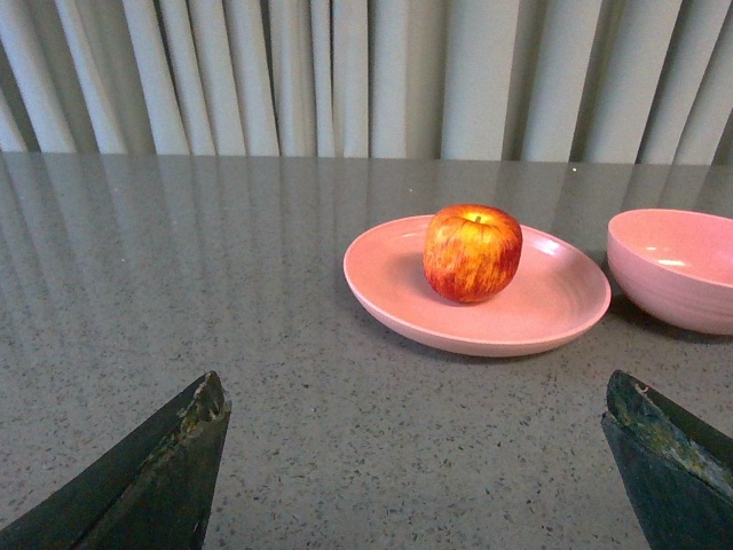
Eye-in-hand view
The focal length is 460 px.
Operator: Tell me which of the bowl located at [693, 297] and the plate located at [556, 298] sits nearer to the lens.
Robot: bowl
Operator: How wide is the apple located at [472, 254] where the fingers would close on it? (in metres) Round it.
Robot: 0.07
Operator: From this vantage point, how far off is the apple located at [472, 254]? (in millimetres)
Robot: 305
